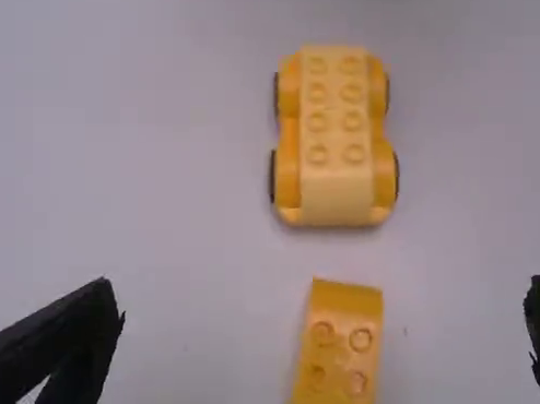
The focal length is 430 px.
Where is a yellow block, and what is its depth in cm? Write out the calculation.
Location: (340, 349)
Opposite edges: (302, 341), (379, 352)
Span in pixels = sqrt((379 - 302)**2 + (352 - 341)**2) = 78 px
Real span ~ 3.2 cm
Depth = focal length * real span / span in pixels = 430 * 3.2 / 78 = 17.6 cm
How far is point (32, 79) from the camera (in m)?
0.248
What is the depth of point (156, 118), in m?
0.239
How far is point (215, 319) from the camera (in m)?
0.194
